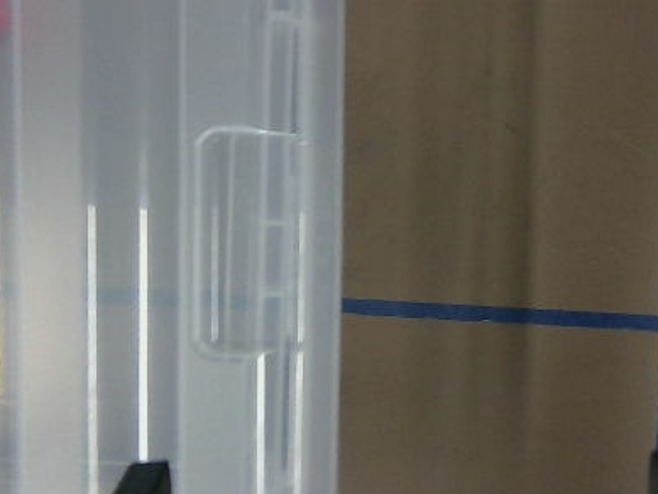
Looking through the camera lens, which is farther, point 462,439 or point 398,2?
point 462,439

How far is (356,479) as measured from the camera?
494 millimetres

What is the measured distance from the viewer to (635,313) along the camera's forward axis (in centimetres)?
48.2

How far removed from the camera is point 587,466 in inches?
19.45

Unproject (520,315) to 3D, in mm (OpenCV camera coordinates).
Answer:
(117, 42, 482)

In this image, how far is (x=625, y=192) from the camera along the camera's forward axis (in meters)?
0.472

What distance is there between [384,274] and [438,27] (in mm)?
151

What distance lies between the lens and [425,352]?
19.06 inches

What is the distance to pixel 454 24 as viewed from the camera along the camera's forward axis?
0.458m

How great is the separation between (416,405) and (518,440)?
6.7 cm

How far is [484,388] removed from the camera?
48.7 cm

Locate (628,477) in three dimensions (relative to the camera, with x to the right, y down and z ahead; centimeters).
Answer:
(18.6, 14.3, 49.5)

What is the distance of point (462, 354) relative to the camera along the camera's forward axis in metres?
0.485

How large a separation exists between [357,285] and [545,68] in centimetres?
17.2

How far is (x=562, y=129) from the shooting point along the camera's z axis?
18.39 inches

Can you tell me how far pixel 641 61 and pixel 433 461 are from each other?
0.273m

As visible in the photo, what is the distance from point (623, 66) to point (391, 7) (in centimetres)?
14.4

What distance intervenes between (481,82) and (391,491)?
0.838 ft

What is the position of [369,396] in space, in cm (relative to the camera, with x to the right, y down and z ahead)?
(2.5, 9.1, 48.7)

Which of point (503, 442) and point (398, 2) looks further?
point (503, 442)
